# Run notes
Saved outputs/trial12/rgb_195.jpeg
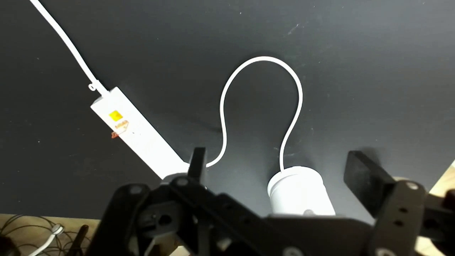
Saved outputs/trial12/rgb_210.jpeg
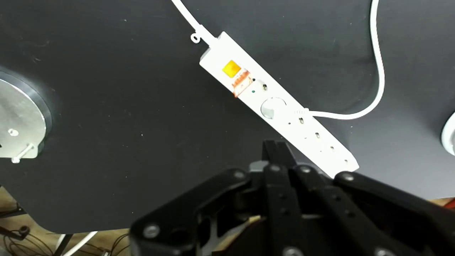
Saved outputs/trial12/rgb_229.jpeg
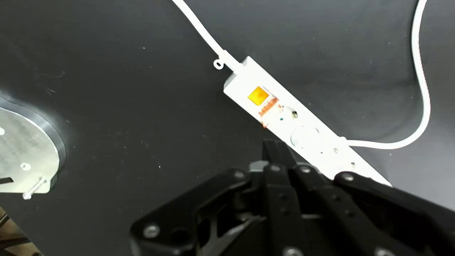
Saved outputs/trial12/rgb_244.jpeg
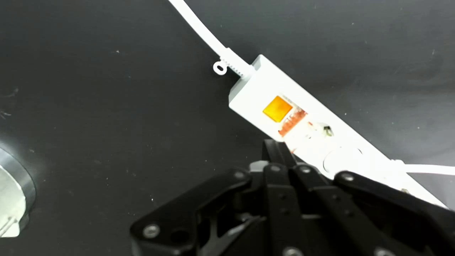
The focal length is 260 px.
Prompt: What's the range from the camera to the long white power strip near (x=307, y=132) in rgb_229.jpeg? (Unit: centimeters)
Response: It's about 35.3 cm away.

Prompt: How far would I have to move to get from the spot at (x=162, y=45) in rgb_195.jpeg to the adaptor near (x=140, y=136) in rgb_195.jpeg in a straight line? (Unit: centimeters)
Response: Around 18.3 cm, point to point.

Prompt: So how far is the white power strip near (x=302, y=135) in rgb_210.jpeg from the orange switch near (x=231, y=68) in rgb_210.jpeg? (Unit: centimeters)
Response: Just about 16.6 cm.

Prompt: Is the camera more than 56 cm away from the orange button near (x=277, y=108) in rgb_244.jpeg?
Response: no

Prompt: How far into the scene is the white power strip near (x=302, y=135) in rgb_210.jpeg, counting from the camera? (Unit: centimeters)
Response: 43.3 cm, roughly.

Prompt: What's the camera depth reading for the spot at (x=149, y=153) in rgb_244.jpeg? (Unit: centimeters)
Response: It's 31.5 cm away.

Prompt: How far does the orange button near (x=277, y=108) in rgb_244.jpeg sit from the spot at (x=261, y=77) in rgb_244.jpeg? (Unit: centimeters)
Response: Best guess: 3.4 cm.

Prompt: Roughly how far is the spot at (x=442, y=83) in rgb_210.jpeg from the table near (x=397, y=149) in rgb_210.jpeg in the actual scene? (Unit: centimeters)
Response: Roughly 13.4 cm.

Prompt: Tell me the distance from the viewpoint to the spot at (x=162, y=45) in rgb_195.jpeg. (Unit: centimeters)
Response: It's about 45.5 cm away.

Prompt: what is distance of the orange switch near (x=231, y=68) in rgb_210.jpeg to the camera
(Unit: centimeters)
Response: Somewhere near 36.5 cm.

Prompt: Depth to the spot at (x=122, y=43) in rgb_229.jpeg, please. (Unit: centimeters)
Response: That's 34.6 cm.

